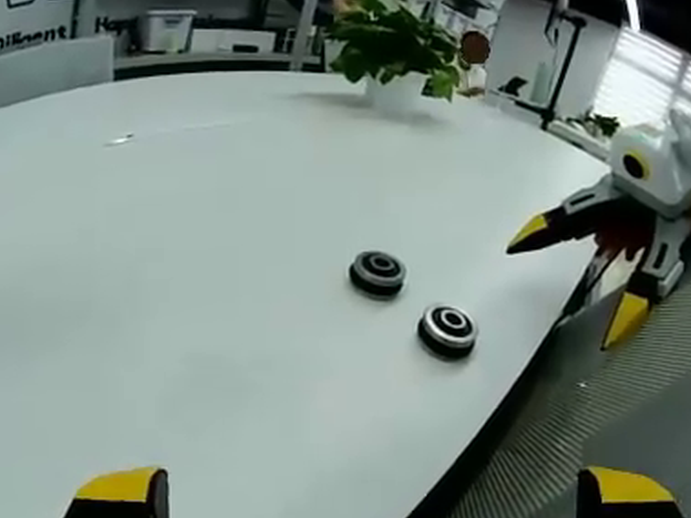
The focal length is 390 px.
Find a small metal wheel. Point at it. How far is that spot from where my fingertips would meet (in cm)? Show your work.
Where the fingertips would meet: pixel (397, 479), depth ≈ 11.6 cm
Small metal wheel: pixel (447, 332), depth ≈ 26.2 cm
Forward = object depth − fingertip depth = 26.2 − 11.6 = 14.6 cm
Right of the fingertips ≈ 3.8 cm
Down from the fingertips ≈ -3.5 cm
Straight-line distance = √(forward² + right² + down²) = √(14.6² + 3.8² + (-3.5)²) = 15.5 cm
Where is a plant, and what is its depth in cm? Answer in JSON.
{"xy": [391, 44], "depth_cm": 76.1}
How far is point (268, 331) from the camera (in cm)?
24.3
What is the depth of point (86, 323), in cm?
19.9
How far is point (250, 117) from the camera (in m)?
0.613
